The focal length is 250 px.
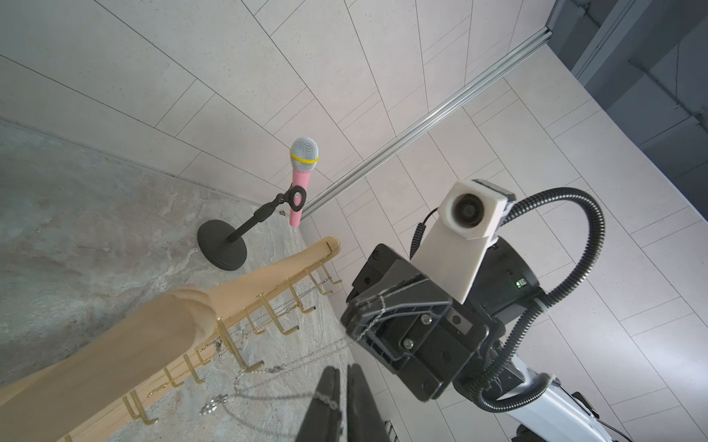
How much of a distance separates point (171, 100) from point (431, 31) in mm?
530

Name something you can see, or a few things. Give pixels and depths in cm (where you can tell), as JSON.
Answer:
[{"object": "necklace", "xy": [325, 400]}, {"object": "pink microphone", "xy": [303, 179], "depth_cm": 45.0}]

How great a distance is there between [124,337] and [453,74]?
0.831 metres

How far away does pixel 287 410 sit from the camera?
0.462m

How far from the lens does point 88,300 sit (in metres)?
0.297

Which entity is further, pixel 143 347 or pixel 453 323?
pixel 453 323

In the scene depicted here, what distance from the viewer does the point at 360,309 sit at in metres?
0.148

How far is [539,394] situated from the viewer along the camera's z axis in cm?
29.6

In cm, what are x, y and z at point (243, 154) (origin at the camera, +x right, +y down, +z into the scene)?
(-23.6, -17.0, 58.0)

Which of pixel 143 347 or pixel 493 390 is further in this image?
pixel 493 390

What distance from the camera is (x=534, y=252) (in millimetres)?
659

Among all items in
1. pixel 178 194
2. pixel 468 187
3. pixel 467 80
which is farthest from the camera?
pixel 467 80

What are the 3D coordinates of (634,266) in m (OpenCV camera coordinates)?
(0.690, 0.077, 0.586)

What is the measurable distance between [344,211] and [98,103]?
2.102ft

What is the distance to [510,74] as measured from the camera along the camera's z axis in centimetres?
71.7

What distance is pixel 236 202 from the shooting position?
2.127ft

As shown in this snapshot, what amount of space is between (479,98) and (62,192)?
943 mm

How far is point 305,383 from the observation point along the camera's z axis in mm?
536
